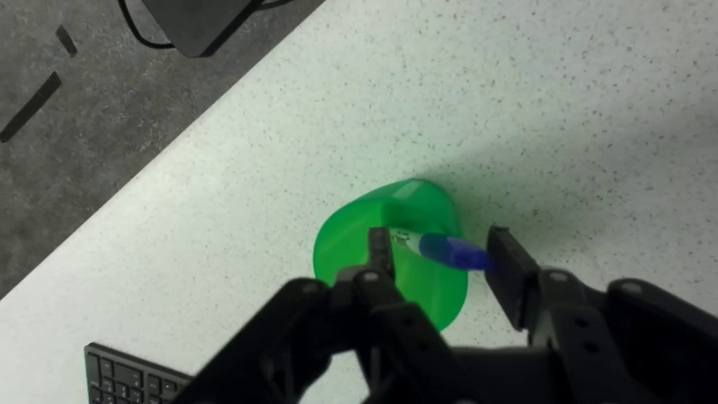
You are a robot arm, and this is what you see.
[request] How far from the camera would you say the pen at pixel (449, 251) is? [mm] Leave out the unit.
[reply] 158
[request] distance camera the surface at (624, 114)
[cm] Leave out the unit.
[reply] 21
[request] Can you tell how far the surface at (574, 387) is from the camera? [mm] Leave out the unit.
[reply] 75
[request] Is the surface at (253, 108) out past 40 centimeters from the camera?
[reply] No
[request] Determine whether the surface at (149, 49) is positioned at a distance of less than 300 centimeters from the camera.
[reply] Yes
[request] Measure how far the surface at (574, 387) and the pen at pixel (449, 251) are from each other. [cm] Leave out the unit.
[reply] 8
